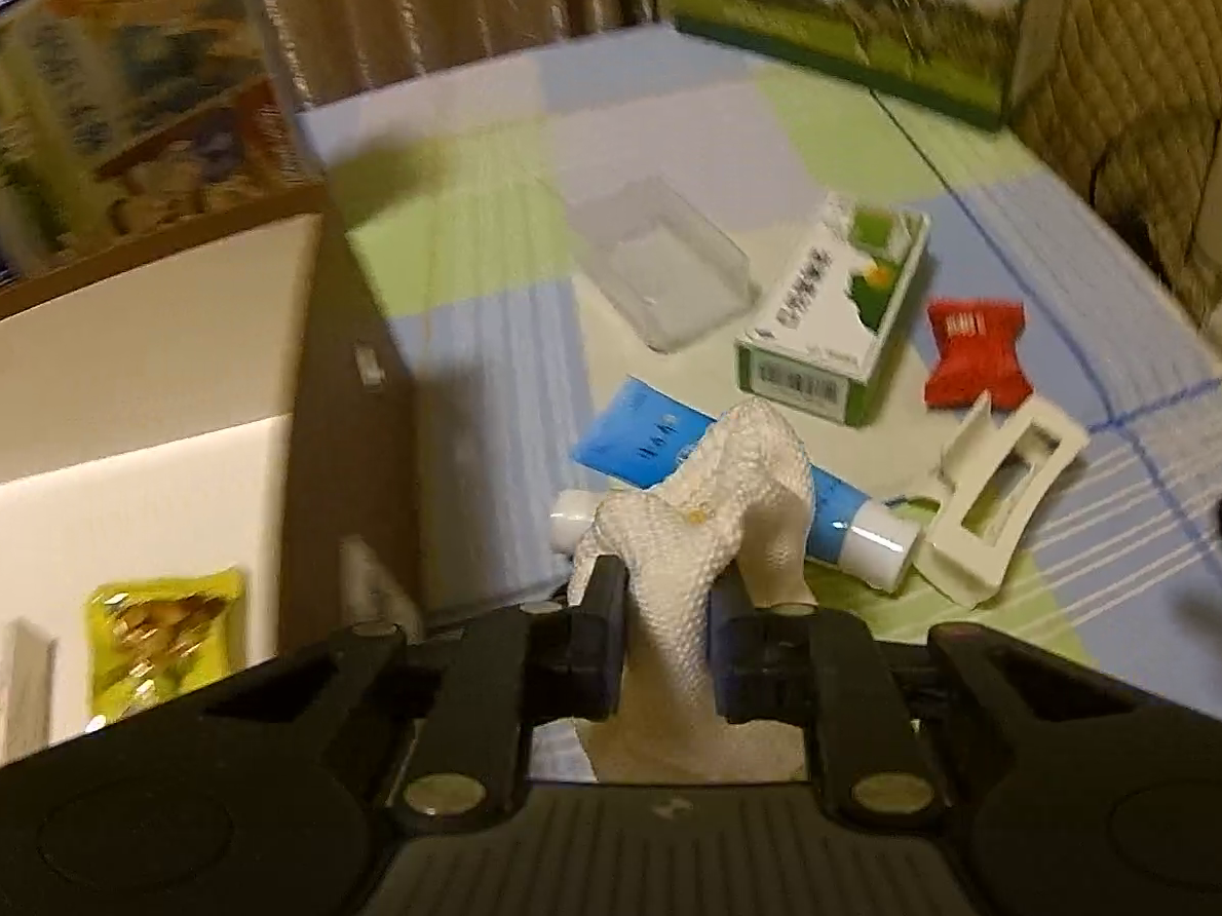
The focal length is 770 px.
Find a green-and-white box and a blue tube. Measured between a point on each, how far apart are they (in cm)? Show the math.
Green-and-white box: at (811, 351), depth ~ 29.9 cm
Blue tube: at (640, 439), depth ~ 31.0 cm
Gap across the image ~ 7.6 cm
Depth gap = 31.0 - 29.9 = 1.1 cm
Total distance = sqrt(gap across the image**2 + depth gap**2) = sqrt(7.6**2 + 1.1**2) = 7.7 cm
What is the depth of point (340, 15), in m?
1.258
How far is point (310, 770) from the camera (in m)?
0.059
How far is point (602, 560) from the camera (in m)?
0.132
